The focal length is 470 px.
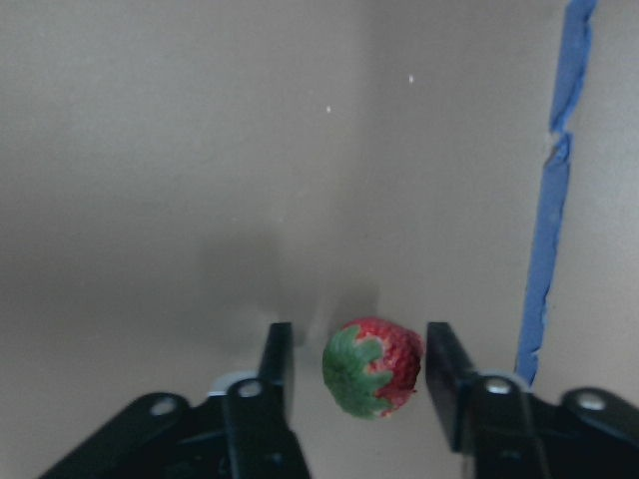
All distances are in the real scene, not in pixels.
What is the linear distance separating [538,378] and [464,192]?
0.090 meters

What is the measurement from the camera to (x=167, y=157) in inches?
5.20

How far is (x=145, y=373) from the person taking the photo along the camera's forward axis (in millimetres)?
158

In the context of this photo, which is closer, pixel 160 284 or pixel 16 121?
pixel 16 121

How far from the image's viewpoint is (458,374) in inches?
4.82

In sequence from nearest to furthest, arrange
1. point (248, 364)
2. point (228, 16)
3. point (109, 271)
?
point (228, 16) → point (109, 271) → point (248, 364)

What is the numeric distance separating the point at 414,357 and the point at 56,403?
0.121 m

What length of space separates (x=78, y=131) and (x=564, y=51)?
0.141m

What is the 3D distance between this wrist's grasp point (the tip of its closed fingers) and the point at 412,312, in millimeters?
23

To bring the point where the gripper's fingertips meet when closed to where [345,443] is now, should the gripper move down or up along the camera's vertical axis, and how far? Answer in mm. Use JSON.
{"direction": "down", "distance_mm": 43}

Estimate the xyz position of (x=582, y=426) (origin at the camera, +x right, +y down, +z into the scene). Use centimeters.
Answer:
(5.4, 4.0, 9.9)

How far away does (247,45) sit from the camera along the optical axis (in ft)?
0.408

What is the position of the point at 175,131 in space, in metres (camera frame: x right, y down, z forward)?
(-0.042, -0.030, 0.130)

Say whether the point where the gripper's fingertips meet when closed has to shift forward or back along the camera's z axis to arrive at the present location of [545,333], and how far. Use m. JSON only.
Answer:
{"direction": "forward", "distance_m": 0.020}

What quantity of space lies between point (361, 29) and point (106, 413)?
150 mm

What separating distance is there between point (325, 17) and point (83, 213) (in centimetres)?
8.8

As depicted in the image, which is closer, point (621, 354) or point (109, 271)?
point (109, 271)

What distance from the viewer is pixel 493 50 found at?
0.135m

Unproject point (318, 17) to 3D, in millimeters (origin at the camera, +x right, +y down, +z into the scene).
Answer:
(-3, -59, 124)

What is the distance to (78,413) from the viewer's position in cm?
16.1

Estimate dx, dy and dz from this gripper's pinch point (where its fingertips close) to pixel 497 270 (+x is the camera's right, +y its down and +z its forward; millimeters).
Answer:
(48, -27, 5)

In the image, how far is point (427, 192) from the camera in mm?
148

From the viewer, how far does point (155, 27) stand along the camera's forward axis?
0.119 meters

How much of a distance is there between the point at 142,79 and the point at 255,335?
0.285ft

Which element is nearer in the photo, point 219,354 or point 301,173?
point 301,173

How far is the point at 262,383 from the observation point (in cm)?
11.6

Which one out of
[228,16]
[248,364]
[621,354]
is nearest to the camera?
[228,16]
